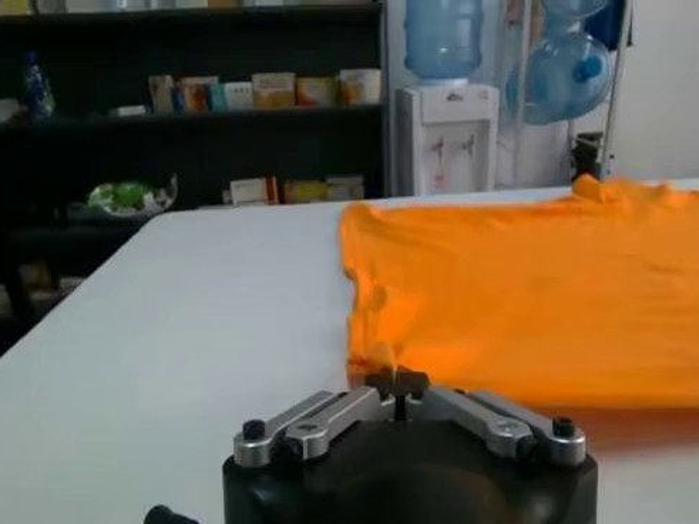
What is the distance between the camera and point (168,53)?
About 1.73 metres

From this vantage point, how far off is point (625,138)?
About 1.95 metres

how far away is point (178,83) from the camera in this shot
About 1.73 metres

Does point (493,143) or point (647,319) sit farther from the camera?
Point (493,143)

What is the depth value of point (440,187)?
About 1.63 metres

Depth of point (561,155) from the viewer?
About 1.94 metres

